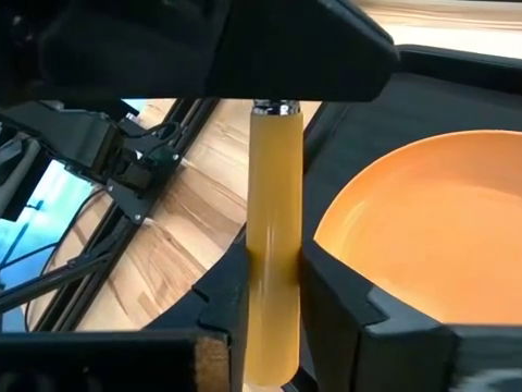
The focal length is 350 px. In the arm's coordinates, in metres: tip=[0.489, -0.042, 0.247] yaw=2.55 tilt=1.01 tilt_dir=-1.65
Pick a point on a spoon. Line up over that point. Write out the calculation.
Spoon: pixel (274, 251)
Spot straight below the gripper: (274, 256)
Gap right in the picture ≈ 0.007 m
Gap up in the picture ≈ -0.002 m
Picture right, in the arm's axes = (cos(yaw), sin(yaw)) = (cos(2.55), sin(2.55)) = (-0.830, 0.558)
Picture up, in the arm's axes = (-sin(yaw), cos(yaw)) = (-0.558, -0.830)
Move = gap right * picture right + gap up * picture up = 0.007 * (-0.830, 0.558) + (-0.002) * (-0.558, -0.830) = (-0.005, 0.006) m
New position = tip + move = (0.489, -0.042) + (-0.005, 0.006) = (0.484, -0.036) m
Distance to move = sqrt((-0.005)^2 + 0.006^2) = 0.008 m
Lined up to begin with (within 0.02 m)? 0.008 < 0.02, so yes
